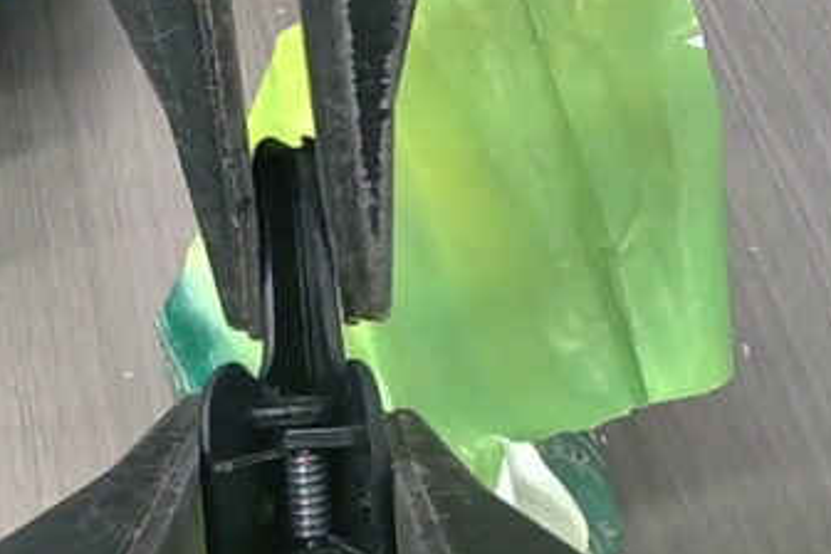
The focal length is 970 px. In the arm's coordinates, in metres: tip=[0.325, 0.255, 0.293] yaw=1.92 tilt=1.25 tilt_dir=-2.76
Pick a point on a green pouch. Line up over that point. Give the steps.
Green pouch: pixel (562, 255)
Where the gripper would land: (297, 422)
Error right in the image ≈ 0.055 m
Error up in the image ≈ 0.061 m
Image right, in the arm's axes = (cos(yaw), sin(yaw)) = (cos(1.92), sin(1.92)) = (-0.342, 0.940)
Image up, in the arm's axes = (-sin(yaw), cos(yaw)) = (-0.940, -0.342)
Move = error right × image right + error up × image up = 0.055 × (-0.342, 0.940) + 0.061 × (-0.940, -0.342) = (-0.076, 0.031) m
Goal = tip + move = (0.325, 0.255) + (-0.076, 0.031) = (0.249, 0.286) m
Length of the move = √((-0.076)² + 0.031²) = 0.082 m
Lined up already (within 0.02 m)? 0.082 ≥ 0.02, so no
